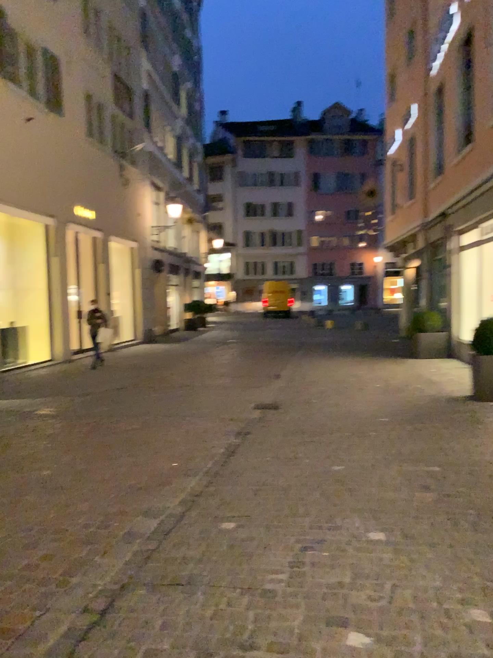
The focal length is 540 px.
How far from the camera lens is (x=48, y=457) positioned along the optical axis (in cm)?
474

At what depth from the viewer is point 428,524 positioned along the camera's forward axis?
3.16 metres

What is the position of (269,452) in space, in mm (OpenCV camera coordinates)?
(216, 1165, 4859)

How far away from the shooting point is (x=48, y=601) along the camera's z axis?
99.3 inches

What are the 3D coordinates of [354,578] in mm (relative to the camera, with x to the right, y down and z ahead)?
(521, 1226, 2602)

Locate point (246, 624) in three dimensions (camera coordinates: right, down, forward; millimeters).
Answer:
(4, 1254, 2256)

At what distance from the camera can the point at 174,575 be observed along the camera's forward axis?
2723 mm

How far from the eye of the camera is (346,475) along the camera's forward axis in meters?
4.11

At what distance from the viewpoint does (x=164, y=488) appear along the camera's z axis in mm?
4016

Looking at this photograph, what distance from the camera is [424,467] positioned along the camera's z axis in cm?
414

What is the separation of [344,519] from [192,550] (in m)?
0.94

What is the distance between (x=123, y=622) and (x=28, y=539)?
1111 millimetres

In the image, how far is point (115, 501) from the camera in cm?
376

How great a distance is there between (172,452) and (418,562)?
2.70 metres

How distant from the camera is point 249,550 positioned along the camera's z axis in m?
2.97
